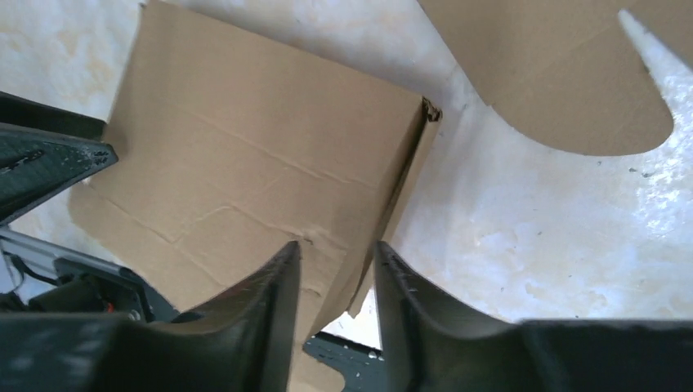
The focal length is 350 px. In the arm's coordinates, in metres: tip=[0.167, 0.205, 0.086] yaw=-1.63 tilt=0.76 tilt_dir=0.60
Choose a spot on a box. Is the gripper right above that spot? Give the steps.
Box: at (263, 138)
Spot straight below the gripper: (362, 229)
Offset right in the image: about -0.062 m
Offset up in the image: about 0.038 m
Image right, in the arm's axes = (cos(yaw), sin(yaw)) = (cos(-1.63), sin(-1.63)) = (-0.059, -0.998)
Image up, in the arm's axes = (-sin(yaw), cos(yaw)) = (0.998, -0.059)
Move = offset right * image right + offset up * image up = -0.062 * (-0.059, -0.998) + 0.038 * (0.998, -0.059) = (0.042, 0.060) m
Goal = tip + move = (0.167, 0.205) + (0.042, 0.060) = (0.209, 0.265) m
Distance to move = sqrt(0.042^2 + 0.060^2) = 0.073 m
Lined up (within 0.02 m)? 0.073 >= 0.02, so no
